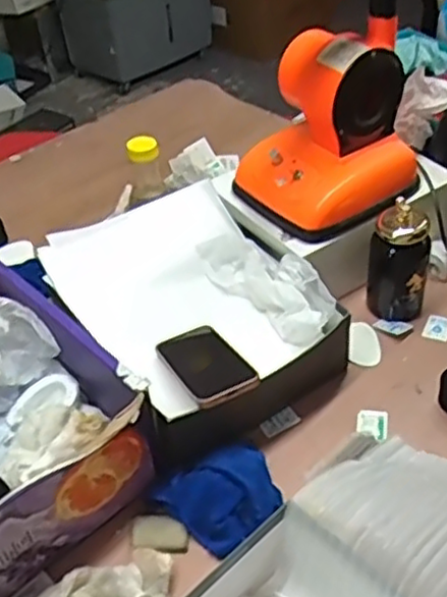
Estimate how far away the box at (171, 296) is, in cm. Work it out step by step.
Edges: (143, 204), (268, 419)
Real size ≈ 31.0 cm
Apparent size = √((268 − 143)² + (419 − 204)²) = 249 px
Focal length ≈ 730 px
Distance = focal length × real size / apparent size = 730 × 31.0 / 249 = 90.9 cm
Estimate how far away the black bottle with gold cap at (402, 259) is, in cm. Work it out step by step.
Edges: (402, 196), (388, 320)
Real size ≈ 16.3 cm
Apparent size = √((402 − 388)² + (320 − 196)²) = 125 px
Distance = focal length × real size / apparent size = 730 × 16.3 / 125 = 95.2 cm
